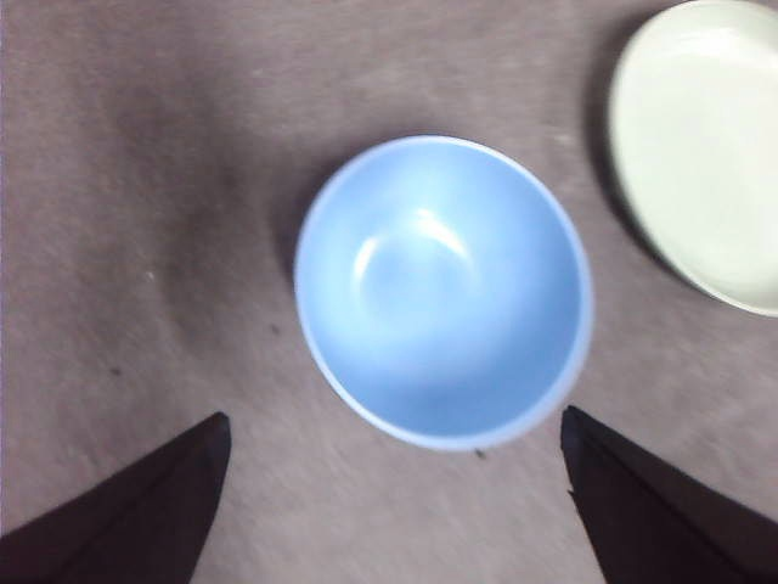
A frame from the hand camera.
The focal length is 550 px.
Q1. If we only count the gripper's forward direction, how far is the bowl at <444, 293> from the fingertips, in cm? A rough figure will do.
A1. around 17 cm

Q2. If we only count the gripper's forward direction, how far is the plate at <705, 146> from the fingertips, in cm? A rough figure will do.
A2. around 26 cm

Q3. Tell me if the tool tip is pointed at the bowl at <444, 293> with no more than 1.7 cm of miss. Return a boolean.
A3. false

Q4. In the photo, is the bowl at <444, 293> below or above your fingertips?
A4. above

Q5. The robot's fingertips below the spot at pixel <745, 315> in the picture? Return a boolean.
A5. true

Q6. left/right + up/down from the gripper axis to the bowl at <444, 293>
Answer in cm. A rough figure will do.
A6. right 2 cm; down 3 cm

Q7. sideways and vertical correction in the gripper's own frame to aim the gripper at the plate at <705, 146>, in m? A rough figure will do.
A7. right 0.19 m; up 0.03 m

